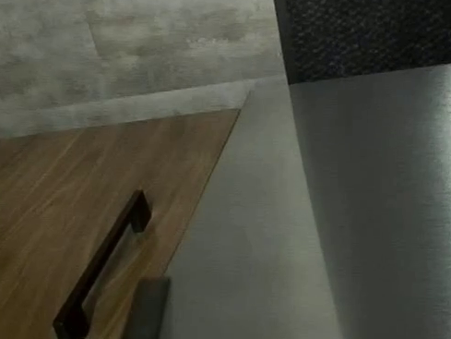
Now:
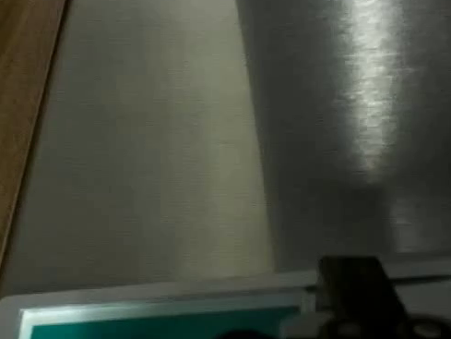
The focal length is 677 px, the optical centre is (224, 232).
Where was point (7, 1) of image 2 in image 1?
[144, 253]
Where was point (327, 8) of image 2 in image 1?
[291, 268]
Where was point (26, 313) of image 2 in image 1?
out of view
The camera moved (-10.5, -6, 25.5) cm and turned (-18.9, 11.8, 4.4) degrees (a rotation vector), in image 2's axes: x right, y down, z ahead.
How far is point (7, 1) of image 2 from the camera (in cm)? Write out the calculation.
In image 1: (144, 253)
Lens distortion: small
With the camera's turn undone = (144, 253) rotated by (18.9, -11.8, -4.4) degrees = (-19, 31)
Shift in y = 31 − 1 = 30 px
Pixels from centre = 31 − 232 = -201 px
Depth = (focal length × move down − pixels from centre × move ahead) ÷ shift = (677 × (-6) − (-201) × 25.5) ÷ 30 = (-4062 − (-5125.5)) ÷ 30 = 1063.5 ÷ 30 = 35.5 cm
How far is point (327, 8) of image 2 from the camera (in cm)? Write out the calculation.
In image 1: (291, 268)
Lens distortion: small
With the camera's turn undone = (291, 268) rotated by (18.9, -11.8, -4.4) degrees = (144, 39)
Shift in x = 144 − 327 = -183 px
Pixels from centre = 144 − 224 = -80 px
Depth = (focal length × move right − pixels from centre × move ahead) ÷ shift = (677 × (-10.5) − (-80) × 25.5) ÷ (-183) = (-7108.5 − (-2040)) ÷ (-183) = -5068.5 ÷ (-183) = 27.7 cm
